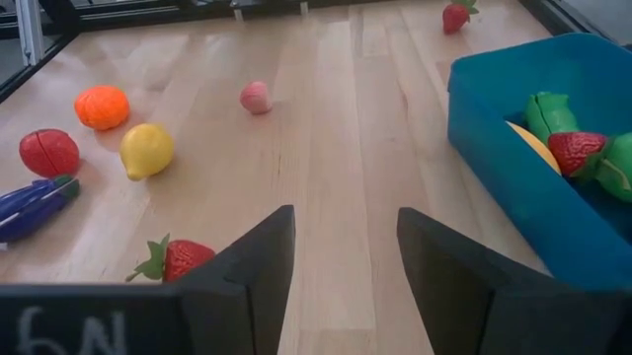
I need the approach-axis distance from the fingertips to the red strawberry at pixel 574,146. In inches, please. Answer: about 4.4 inches
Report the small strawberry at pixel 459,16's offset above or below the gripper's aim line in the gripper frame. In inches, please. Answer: up: 4.0 inches
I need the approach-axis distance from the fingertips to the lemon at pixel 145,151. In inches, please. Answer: about 6.8 inches
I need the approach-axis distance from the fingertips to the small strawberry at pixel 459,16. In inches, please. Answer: about 13.9 inches
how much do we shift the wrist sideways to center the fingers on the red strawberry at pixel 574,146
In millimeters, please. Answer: right: 163 millimeters
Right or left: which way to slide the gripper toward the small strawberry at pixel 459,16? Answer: right
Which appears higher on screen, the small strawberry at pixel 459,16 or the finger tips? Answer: the small strawberry at pixel 459,16
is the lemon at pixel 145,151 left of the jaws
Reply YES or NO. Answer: YES
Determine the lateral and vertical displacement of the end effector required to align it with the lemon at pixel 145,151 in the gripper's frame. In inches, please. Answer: left: 6.3 inches, down: 0.9 inches
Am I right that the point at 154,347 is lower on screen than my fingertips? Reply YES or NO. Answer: YES
